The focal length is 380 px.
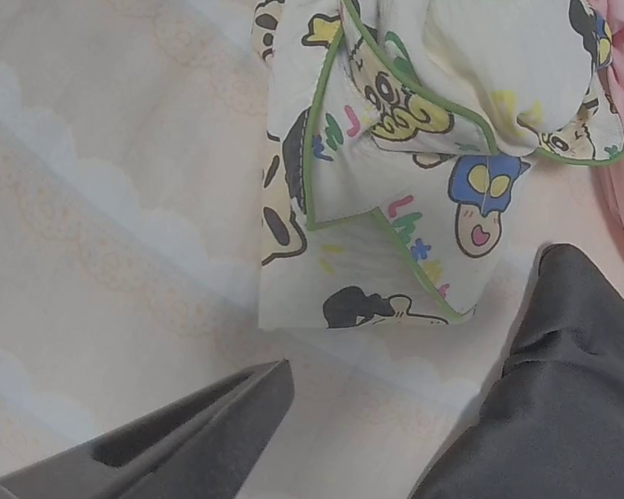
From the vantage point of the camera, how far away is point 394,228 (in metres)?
0.141

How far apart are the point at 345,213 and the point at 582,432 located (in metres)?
0.168

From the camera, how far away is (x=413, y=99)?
10.5cm

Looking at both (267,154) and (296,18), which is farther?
(267,154)

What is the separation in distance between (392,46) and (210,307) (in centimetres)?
10.9

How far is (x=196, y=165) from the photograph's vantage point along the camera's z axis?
145 mm

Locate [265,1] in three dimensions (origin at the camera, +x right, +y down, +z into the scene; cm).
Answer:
(-2.4, -9.1, 13.3)

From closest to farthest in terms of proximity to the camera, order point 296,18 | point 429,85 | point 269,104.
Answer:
point 429,85 < point 296,18 < point 269,104

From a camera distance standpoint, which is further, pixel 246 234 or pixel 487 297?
pixel 487 297

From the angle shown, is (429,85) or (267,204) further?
(267,204)

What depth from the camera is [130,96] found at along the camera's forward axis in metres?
0.137

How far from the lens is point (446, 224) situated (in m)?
0.140

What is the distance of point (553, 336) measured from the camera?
157 millimetres

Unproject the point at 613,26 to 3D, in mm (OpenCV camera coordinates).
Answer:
(144, -112, 131)

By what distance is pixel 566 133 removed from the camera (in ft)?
0.439

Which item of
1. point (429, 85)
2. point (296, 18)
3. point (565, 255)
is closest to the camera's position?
point (429, 85)

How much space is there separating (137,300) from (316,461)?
9.3cm

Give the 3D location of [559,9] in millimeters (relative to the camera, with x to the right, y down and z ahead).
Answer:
(75, -78, 91)

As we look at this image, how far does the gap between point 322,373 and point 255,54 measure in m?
0.128

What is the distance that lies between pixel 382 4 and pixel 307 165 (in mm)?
55

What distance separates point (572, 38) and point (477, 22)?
0.116 ft

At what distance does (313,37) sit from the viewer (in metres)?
0.119

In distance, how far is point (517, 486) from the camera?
0.158 metres
